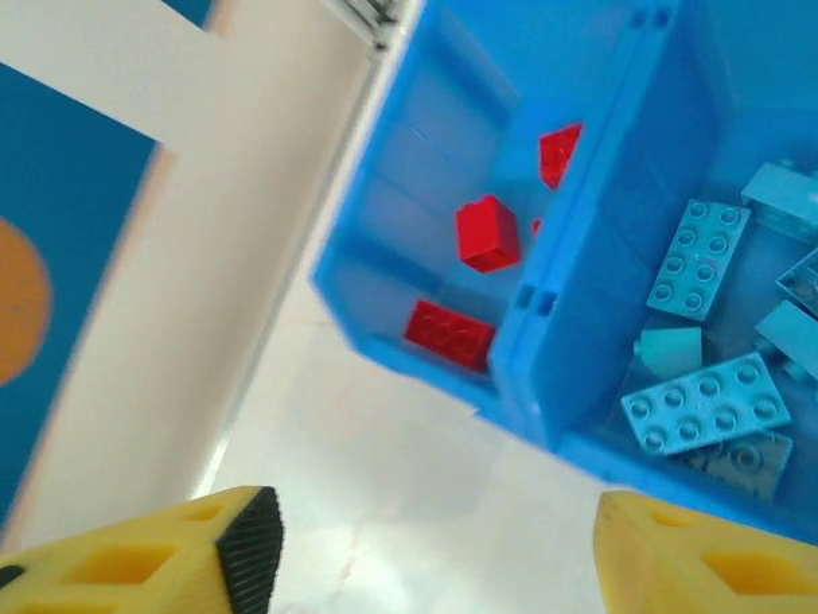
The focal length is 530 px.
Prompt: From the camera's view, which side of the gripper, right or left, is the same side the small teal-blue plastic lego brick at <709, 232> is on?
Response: right

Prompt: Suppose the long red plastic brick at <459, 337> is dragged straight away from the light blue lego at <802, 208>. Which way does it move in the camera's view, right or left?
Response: left

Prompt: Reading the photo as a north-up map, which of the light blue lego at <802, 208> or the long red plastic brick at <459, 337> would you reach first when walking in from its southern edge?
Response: the long red plastic brick

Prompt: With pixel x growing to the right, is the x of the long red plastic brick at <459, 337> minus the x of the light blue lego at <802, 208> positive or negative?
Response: negative

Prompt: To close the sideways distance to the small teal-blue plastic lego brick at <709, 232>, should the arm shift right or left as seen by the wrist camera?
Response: right

